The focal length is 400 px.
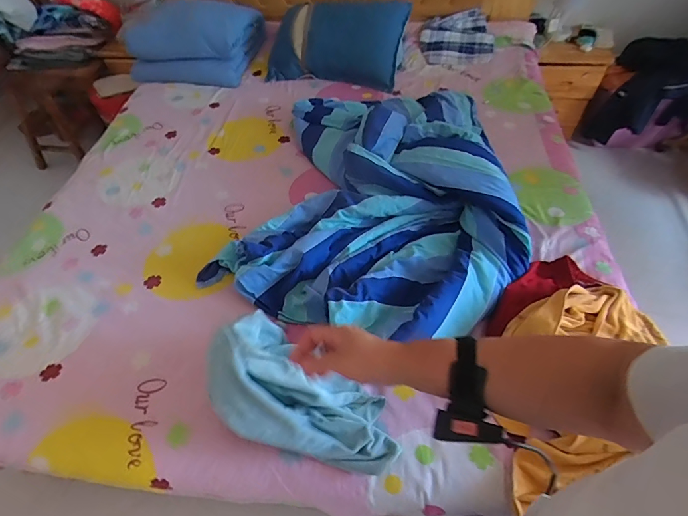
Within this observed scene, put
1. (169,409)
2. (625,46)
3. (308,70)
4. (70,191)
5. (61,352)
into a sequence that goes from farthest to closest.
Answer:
(625,46) > (308,70) > (70,191) > (61,352) > (169,409)

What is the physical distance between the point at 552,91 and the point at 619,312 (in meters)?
1.538

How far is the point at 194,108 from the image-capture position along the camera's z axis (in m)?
1.715

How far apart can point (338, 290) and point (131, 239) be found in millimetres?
731

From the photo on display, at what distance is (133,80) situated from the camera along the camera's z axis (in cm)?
201.2

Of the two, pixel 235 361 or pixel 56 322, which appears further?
pixel 56 322

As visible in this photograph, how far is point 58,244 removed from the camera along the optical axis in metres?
1.243

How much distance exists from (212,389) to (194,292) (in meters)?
0.387

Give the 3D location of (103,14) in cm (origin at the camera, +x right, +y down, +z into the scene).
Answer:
(-135.4, -136.5, 225.5)

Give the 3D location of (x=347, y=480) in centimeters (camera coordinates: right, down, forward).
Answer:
(0.7, 42.5, 76.7)

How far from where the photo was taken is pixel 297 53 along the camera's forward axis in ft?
6.028

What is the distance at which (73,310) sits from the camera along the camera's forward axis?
1067 millimetres

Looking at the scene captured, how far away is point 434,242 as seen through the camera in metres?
1.128

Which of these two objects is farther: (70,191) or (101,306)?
(70,191)

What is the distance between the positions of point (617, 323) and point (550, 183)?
1.950ft

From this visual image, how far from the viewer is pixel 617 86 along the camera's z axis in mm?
1932

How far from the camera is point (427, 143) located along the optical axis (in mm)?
1280

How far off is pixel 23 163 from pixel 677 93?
11.093 ft

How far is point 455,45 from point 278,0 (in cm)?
95.1

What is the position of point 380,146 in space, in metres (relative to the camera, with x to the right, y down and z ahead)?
(0.119, -0.365, 1.314)

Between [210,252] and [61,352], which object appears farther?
[210,252]

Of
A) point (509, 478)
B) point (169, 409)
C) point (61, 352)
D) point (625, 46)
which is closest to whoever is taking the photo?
point (509, 478)

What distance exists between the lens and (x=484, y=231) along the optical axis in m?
1.083
